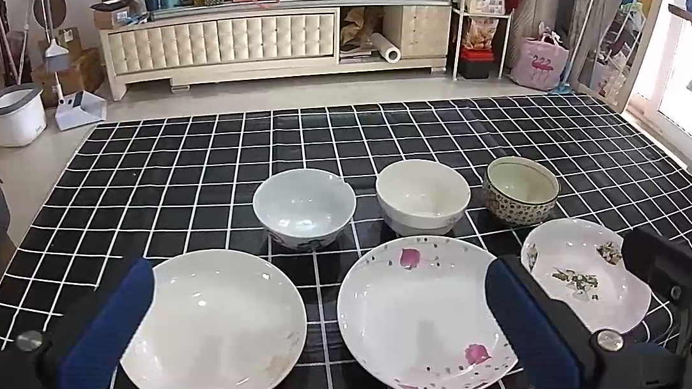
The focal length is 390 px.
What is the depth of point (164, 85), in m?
1.889
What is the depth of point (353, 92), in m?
1.790
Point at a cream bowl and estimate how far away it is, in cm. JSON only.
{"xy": [422, 196], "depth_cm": 47.7}
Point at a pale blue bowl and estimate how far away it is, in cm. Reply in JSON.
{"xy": [304, 209], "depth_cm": 45.6}
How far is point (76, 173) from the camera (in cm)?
54.5
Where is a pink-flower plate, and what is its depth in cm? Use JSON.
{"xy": [423, 316], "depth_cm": 34.1}
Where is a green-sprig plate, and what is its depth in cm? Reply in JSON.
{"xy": [583, 274], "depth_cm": 35.9}
